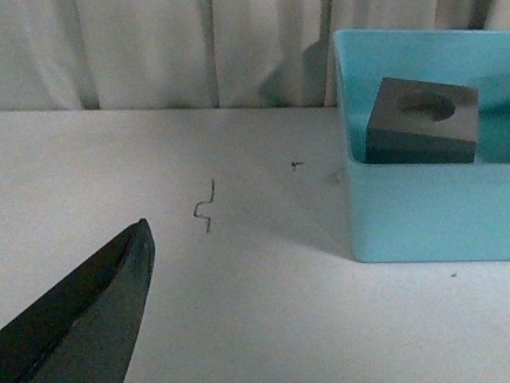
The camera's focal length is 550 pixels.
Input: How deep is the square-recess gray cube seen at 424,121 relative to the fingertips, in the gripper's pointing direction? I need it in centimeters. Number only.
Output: 30.2
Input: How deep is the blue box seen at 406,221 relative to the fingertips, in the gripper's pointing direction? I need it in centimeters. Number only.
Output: 23.5
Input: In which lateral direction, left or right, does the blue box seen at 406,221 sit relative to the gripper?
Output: right
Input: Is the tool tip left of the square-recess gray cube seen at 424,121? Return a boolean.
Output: true
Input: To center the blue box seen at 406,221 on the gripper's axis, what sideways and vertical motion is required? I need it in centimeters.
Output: right: 5.9 and down: 20.4
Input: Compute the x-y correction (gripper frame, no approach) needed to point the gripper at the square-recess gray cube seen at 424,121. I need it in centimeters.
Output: right: 7.9 and down: 15.8
